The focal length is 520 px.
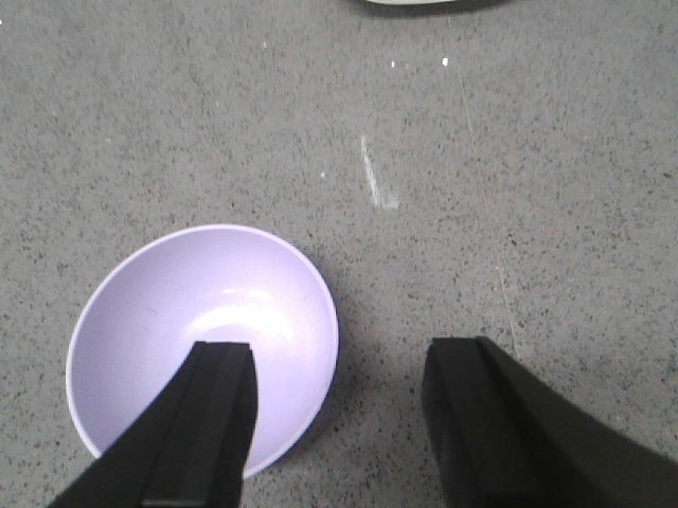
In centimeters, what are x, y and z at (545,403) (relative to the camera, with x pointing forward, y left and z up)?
(8.4, -3.3, -2.7)

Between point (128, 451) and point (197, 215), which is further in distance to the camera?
point (197, 215)

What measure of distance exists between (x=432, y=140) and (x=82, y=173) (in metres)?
0.260

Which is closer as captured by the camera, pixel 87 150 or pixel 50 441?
pixel 50 441

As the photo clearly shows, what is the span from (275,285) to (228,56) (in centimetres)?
23.8

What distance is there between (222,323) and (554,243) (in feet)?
0.703

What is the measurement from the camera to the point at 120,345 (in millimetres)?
284

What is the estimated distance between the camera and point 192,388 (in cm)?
9.3

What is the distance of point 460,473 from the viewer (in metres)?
0.085

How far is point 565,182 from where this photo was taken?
1.189ft

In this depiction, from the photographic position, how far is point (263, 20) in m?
0.464

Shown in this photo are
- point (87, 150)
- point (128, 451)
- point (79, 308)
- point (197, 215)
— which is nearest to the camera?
point (128, 451)

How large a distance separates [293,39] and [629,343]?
0.341 meters

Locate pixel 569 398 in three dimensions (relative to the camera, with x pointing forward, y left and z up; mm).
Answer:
(293, -128, -89)

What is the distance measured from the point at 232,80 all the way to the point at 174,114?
5.5cm

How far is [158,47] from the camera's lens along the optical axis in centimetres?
45.5

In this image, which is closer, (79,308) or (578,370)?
(578,370)

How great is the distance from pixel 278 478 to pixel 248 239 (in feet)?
0.424

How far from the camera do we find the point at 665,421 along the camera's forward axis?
0.933 feet

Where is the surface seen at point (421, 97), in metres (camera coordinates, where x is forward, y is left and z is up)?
(0.409, -0.065, 0.109)

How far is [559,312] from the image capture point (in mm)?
317

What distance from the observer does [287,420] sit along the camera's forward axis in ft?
0.860

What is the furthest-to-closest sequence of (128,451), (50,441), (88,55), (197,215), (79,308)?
(88,55) > (197,215) > (79,308) > (50,441) > (128,451)
